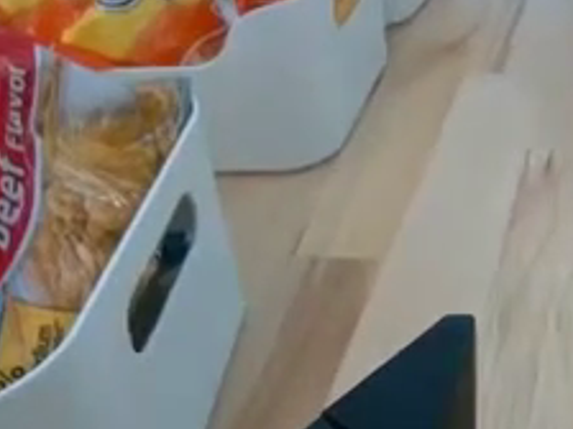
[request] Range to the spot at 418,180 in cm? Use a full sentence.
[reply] Seen from the camera, the spot at 418,180 lies at a depth of 35.5 cm.
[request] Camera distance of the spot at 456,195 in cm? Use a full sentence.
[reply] The estimated depth of the spot at 456,195 from the camera is 33.8 cm.
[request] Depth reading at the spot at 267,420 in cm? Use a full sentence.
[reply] In this image, the depth of the spot at 267,420 is roughly 27.1 cm.
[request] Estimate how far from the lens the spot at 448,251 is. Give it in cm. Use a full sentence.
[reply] The spot at 448,251 appears at a camera distance of 31.1 cm.
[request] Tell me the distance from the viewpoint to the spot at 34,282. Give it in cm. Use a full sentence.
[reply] The camera is separated from the spot at 34,282 by 22.4 cm.
